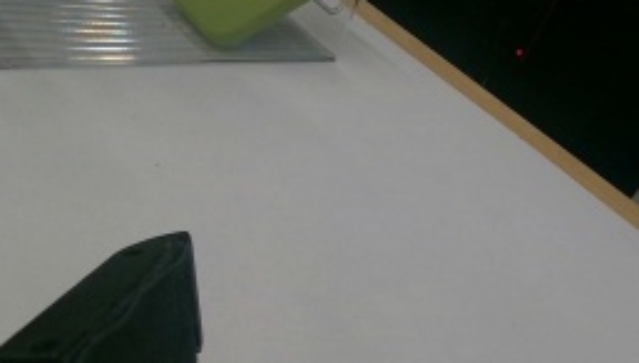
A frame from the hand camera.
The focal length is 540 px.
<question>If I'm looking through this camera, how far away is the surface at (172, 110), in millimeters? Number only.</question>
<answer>324</answer>
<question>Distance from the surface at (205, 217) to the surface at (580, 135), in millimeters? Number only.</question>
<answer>1561</answer>
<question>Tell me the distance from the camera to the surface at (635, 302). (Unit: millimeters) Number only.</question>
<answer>316</answer>
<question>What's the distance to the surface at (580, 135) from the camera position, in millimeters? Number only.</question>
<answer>1567</answer>
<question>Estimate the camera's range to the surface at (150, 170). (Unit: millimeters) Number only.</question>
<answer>277</answer>
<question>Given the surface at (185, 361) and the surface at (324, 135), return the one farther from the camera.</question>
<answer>surface at (324, 135)</answer>
